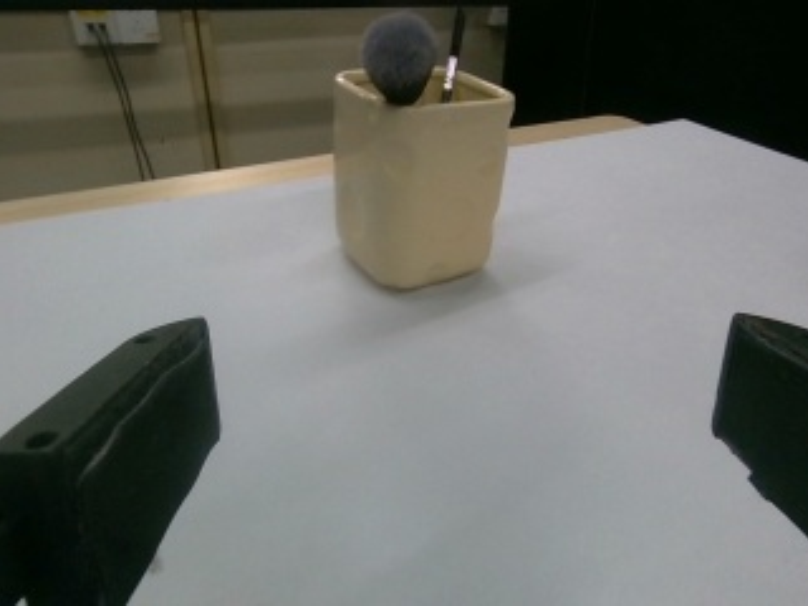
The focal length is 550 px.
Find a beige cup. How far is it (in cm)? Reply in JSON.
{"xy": [420, 155], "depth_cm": 27.2}
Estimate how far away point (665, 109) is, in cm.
126.1
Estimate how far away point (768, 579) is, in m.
0.191
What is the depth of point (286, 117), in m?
1.543
